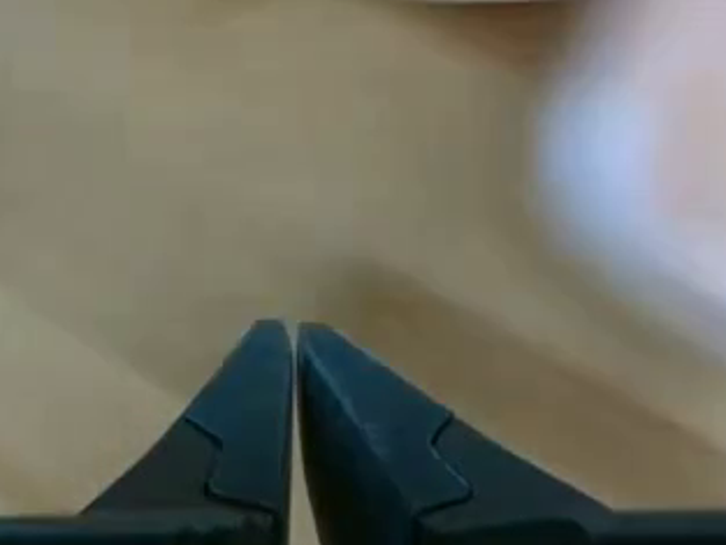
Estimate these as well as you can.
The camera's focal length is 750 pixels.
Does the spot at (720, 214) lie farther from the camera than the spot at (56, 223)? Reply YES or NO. NO
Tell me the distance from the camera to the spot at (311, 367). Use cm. The distance between the lens and the spot at (311, 367) is 9.0 centimeters.
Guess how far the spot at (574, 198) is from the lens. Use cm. The distance from the camera to the spot at (574, 198) comes out to 14.9 centimeters.
